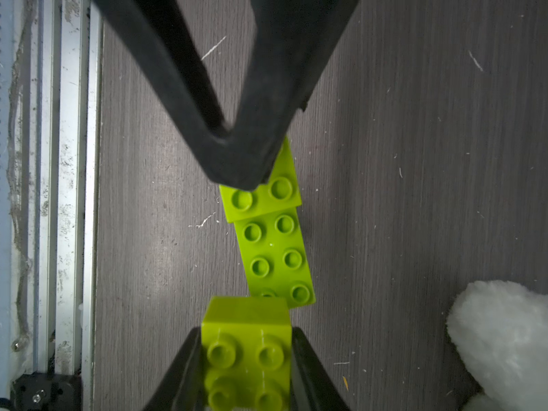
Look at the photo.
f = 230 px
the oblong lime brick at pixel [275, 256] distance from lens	4.3 inches
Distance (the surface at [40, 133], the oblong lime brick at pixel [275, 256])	11.3 inches
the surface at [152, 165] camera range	9.0 inches
